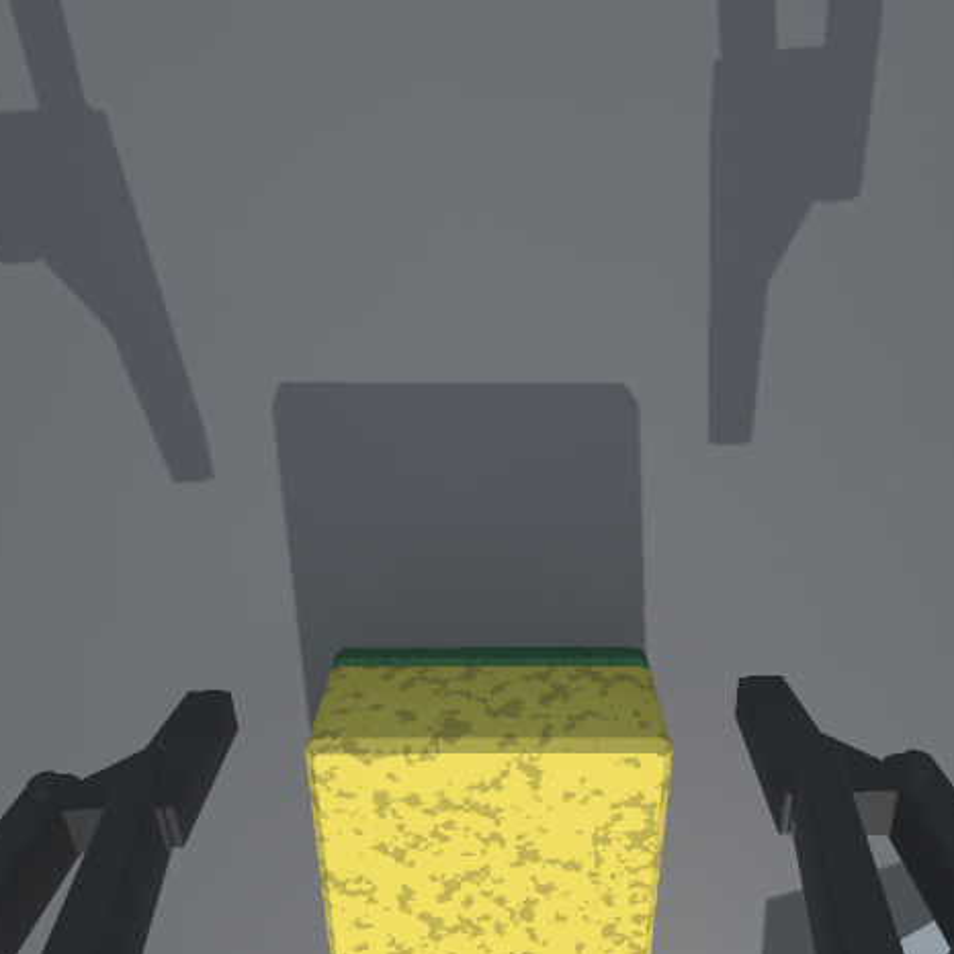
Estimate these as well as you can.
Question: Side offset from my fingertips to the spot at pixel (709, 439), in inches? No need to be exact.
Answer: right: 2 inches

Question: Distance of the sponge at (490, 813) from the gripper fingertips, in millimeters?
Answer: 22 millimeters

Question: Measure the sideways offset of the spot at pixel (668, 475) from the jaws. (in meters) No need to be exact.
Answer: right: 0.04 meters

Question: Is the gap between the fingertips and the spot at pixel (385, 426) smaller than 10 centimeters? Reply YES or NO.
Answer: YES

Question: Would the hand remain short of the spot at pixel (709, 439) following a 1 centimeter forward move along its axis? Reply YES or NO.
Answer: YES

